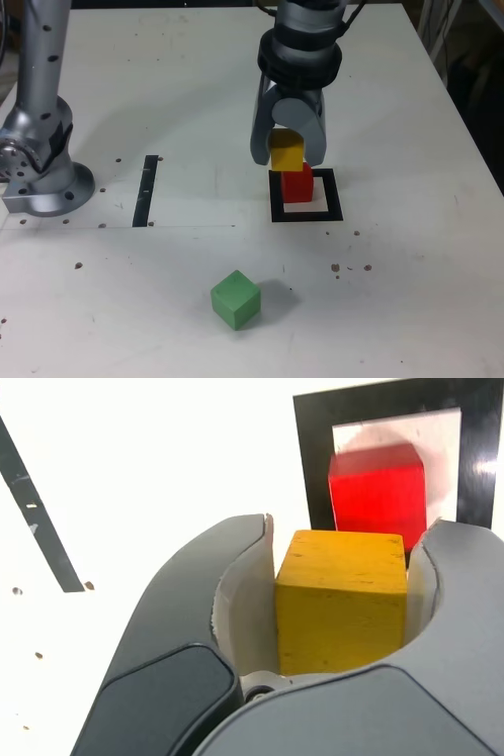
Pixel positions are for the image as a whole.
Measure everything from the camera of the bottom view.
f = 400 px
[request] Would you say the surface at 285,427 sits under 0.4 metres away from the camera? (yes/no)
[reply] yes
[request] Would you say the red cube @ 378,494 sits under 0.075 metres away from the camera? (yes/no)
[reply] no
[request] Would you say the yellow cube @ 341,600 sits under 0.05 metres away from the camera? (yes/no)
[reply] no
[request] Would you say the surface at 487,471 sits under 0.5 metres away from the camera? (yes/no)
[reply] yes
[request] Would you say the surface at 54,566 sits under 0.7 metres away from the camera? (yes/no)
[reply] yes
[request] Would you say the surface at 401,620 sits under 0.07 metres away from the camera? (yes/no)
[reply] no
